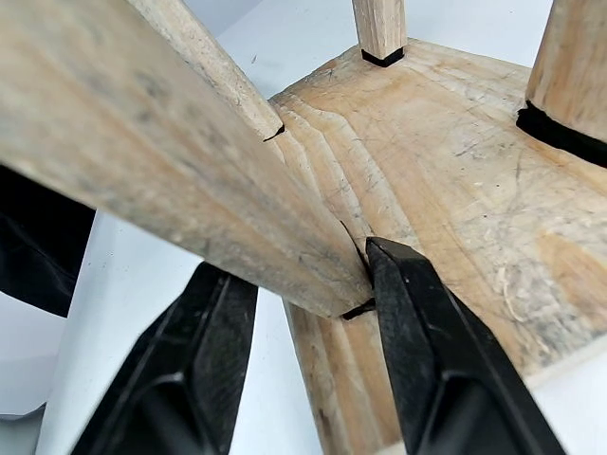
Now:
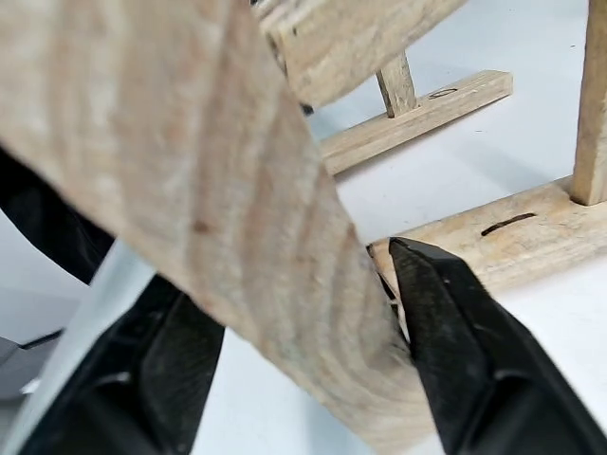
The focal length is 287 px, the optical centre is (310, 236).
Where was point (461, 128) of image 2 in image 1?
hidden
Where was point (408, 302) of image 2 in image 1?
on the gripper
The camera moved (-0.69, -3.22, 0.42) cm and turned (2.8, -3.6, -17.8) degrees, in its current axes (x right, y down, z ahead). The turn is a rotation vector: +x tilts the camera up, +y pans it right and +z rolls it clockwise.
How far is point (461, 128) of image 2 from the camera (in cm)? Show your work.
Match in image 1: hidden, so can't triangulate
Depth ~ 25.5 cm
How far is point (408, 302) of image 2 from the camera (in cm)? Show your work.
Match in image 1: it moves with the camera, so can't triangulate
Depth ~ 8.1 cm
